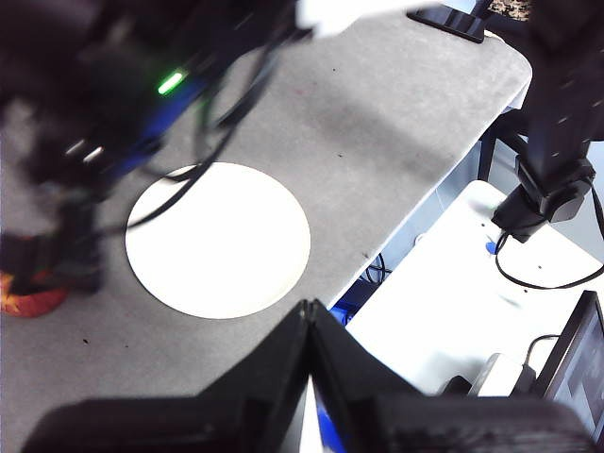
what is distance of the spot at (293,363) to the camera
9.2 cm or so.

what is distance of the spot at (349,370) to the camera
8.7 cm or so.

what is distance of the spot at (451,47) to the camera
81.1 cm or so.

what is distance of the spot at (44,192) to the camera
27.5 cm or so.

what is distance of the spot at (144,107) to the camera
24.1 cm or so.

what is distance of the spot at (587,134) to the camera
43.2 cm or so.

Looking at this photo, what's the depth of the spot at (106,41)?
Its depth is about 20.7 cm.

